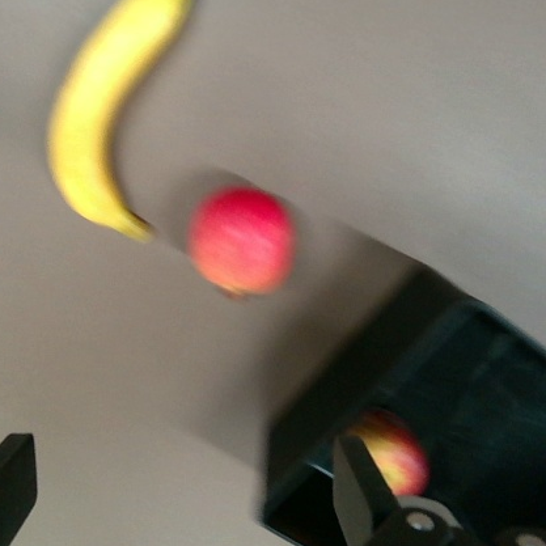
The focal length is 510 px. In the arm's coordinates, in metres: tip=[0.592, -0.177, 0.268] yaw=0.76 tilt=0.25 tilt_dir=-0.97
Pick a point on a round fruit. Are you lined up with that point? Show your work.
Round fruit: at (242, 241)
Spot straight below the gripper: (212, 262)
Error right in the picture ≈ 0.022 m
Error up in the picture ≈ 0.017 m
Picture right, in the arm's axes = (cos(yaw), sin(yaw)) = (cos(0.76), sin(0.76)) = (0.725, 0.689)
Picture up, in the arm's axes = (-sin(yaw), cos(yaw)) = (-0.689, 0.725)
Move = error right × picture right + error up × picture up = 0.022 × (0.725, 0.689) + 0.017 × (-0.689, 0.725) = (0.004, 0.027) m
Goal = tip + move = (0.592, -0.177) + (0.004, 0.027) = (0.596, -0.150) m
Length of the move = √(0.004² + 0.027²) = 0.027 m
Lined up (within 0.02 m)? 0.027 ≥ 0.02, so no
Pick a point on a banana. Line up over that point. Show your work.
Banana: at (101, 109)
Spot straight below the gripper: (212, 262)
Error right in the picture ≈ -0.078 m
Error up in the picture ≈ 0.104 m
Picture right, in the arm's axes = (cos(yaw), sin(yaw)) = (cos(0.76), sin(0.76)) = (0.725, 0.689)
Picture up, in the arm's axes = (-sin(yaw), cos(yaw)) = (-0.689, 0.725)
Move = error right × picture right + error up × picture up = -0.078 × (0.725, 0.689) + 0.104 × (-0.689, 0.725) = (-0.128, 0.022) m
Goal = tip + move = (0.592, -0.177) + (-0.128, 0.022) = (0.464, -0.155) m
Length of the move = √((-0.128)² + 0.022²) = 0.130 m
Lined up before moving (within 0.02 m)? 0.130 ≥ 0.02, so no
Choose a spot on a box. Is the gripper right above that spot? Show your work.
Box: at (527, 394)
Spot straight below the gripper: (212, 262)
Error right in the picture ≈ 0.280 m
Error up in the picture ≈ -0.149 m
Picture right, in the arm's axes = (cos(yaw), sin(yaw)) = (cos(0.76), sin(0.76)) = (0.725, 0.689)
Picture up, in the arm's axes = (-sin(yaw), cos(yaw)) = (-0.689, 0.725)
Move = error right × picture right + error up × picture up = 0.280 × (0.725, 0.689) + (-0.149) × (-0.689, 0.725) = (0.306, 0.085) m
Goal = tip + move = (0.592, -0.177) + (0.306, 0.085) = (0.898, -0.092) m
Length of the move = √(0.306² + 0.085²) = 0.318 m
Lined up (within 0.02 m)? 0.318 ≥ 0.02, so no
